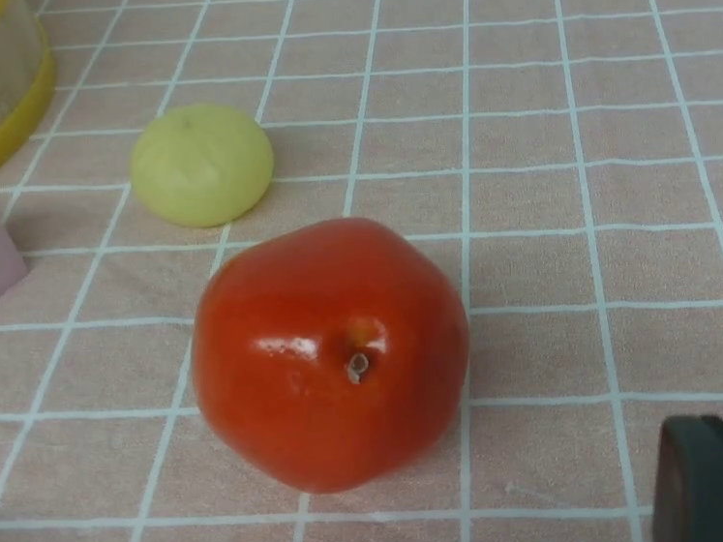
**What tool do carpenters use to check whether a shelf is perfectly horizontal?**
A spirit level

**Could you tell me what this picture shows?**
A shiny red tomato and a smaller pale green round object sit on a pinkish-beige cloth with a light grid pattern, with parts of other objects visible at the left and right edges.

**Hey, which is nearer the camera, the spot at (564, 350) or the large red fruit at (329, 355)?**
the large red fruit at (329, 355)

